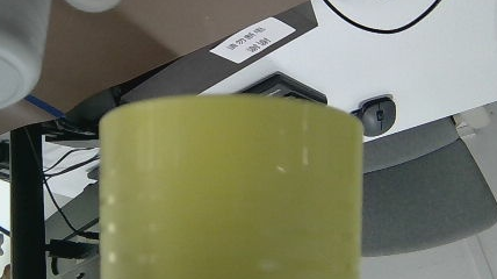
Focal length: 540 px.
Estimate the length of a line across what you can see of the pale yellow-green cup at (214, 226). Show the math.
Actual size ≈ 6.3 cm
Opposite edges: (101, 226), (359, 226)
Size in pixels = 359 − 101 = 258 px
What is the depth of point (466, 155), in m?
1.517
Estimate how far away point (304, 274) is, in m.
0.115
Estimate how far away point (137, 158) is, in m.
0.122
